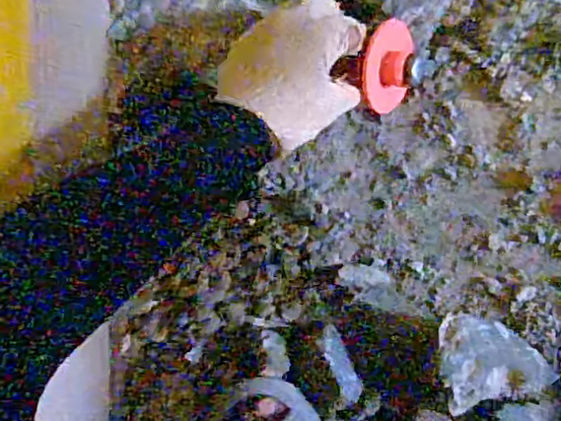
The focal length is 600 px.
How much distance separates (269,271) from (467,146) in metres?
0.234

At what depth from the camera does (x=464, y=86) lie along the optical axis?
0.588 m

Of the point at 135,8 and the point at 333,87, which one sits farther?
the point at 135,8

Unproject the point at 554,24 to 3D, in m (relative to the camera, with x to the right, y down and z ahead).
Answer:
(0.248, -0.166, 0.539)

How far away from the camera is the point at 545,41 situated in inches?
21.70

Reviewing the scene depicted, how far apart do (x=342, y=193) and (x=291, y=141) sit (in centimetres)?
12.3

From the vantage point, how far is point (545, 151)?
1.852 feet

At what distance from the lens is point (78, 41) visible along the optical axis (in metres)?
0.556

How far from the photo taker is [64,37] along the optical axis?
1.780ft

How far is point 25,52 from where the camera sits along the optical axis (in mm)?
511

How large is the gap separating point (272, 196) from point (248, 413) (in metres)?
0.215

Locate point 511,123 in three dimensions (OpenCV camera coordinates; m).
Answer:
(0.226, -0.084, 0.577)

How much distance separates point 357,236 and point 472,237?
0.116 metres

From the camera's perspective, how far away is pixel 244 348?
2.012ft

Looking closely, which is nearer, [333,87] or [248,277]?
[333,87]

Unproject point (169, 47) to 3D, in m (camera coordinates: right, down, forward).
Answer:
(-0.094, -0.142, 0.613)

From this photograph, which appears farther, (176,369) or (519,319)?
(176,369)

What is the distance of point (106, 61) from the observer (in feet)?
2.009

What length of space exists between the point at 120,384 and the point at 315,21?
0.396 m

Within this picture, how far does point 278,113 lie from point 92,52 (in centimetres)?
17.4

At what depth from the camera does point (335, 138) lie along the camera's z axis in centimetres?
62.9
